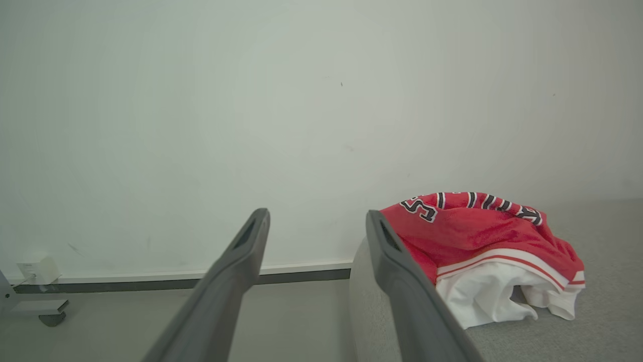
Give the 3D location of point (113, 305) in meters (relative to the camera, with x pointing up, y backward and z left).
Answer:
(-0.337, -0.763, 0.666)

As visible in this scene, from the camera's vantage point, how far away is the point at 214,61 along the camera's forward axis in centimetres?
55.8

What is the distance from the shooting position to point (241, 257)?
0.258ft

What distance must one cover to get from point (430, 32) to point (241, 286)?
674mm

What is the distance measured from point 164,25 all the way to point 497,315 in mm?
781

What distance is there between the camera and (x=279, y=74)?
0.57 meters

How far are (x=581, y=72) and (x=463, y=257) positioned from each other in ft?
2.27

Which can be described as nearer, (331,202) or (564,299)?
(564,299)

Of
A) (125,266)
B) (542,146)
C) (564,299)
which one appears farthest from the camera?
(125,266)

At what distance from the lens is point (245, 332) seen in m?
0.66

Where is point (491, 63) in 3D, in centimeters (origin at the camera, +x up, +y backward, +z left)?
(32.9, -56.1, -40.7)

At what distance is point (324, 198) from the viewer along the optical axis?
27.51 inches

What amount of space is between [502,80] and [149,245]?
1.08 m

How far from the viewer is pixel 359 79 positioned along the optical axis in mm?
577

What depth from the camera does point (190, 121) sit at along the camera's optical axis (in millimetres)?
609

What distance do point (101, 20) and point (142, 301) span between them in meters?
0.78

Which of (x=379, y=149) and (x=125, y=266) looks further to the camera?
(x=125, y=266)

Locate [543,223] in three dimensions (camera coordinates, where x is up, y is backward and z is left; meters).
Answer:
(-0.023, -0.234, -0.222)

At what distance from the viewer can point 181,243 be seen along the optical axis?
750mm

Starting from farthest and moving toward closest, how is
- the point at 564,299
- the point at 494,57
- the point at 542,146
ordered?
1. the point at 542,146
2. the point at 494,57
3. the point at 564,299

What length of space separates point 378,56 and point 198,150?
50.4 centimetres

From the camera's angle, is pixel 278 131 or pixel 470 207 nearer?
pixel 470 207

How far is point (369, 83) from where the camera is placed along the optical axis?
58.0 centimetres
